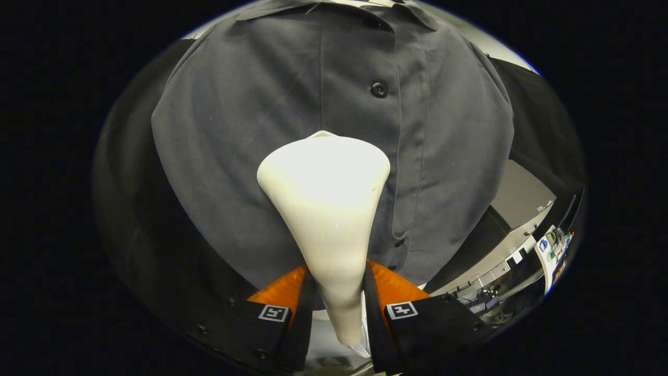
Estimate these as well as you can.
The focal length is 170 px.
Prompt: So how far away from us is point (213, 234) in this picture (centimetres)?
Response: 15.2

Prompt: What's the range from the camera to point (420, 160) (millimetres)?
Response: 171

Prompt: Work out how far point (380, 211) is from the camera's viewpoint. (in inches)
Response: 7.5

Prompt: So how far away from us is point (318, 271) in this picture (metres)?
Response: 0.113

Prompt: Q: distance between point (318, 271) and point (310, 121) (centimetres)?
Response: 13.4

